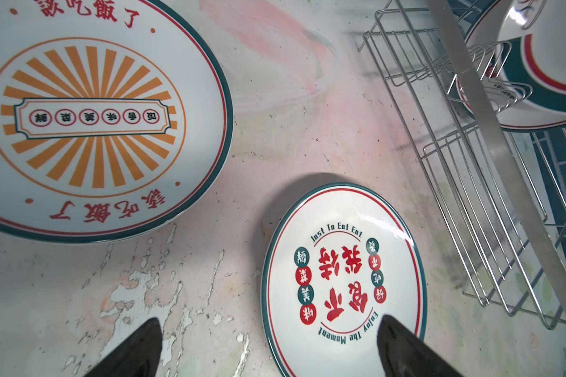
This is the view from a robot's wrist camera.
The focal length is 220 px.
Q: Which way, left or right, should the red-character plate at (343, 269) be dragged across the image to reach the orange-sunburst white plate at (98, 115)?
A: Left
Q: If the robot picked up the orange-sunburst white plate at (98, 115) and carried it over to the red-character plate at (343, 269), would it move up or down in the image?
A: Down
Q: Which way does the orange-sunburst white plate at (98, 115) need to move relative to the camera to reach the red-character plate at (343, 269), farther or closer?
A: Farther
